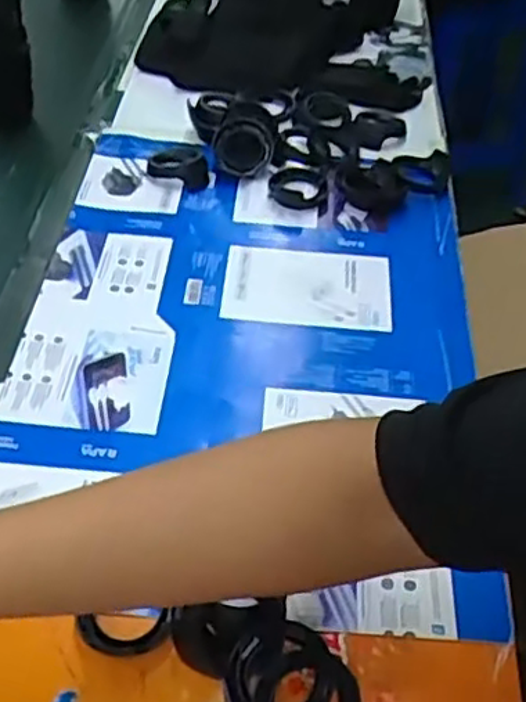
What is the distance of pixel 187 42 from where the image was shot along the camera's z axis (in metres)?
1.052

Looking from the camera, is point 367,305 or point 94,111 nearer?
point 367,305

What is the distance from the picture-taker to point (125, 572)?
1.296 ft

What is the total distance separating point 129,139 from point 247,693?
24.12 inches

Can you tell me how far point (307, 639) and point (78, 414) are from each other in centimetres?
25.5

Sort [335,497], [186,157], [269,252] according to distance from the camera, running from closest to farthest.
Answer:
[335,497]
[269,252]
[186,157]

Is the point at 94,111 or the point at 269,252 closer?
the point at 269,252

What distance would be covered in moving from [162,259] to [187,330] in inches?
3.74

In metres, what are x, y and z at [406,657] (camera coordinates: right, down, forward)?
(0.088, 0.189, 0.487)

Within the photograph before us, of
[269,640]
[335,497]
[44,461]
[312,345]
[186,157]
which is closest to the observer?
[335,497]

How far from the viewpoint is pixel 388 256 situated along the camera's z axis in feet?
2.522

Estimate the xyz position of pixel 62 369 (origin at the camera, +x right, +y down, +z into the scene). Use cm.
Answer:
(-15.9, 1.5, 64.9)

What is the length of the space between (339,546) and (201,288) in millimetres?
375

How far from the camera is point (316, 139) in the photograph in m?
0.885

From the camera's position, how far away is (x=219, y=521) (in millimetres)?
394

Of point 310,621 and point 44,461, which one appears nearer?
point 310,621

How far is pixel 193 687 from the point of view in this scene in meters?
0.473

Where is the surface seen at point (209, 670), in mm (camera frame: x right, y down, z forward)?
(-32, 192, 476)

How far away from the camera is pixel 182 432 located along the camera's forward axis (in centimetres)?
61.6

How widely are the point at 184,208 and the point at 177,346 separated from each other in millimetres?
195

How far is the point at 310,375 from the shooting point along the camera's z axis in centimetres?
66.2

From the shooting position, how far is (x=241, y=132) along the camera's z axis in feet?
2.838

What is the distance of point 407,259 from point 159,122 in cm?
33.7
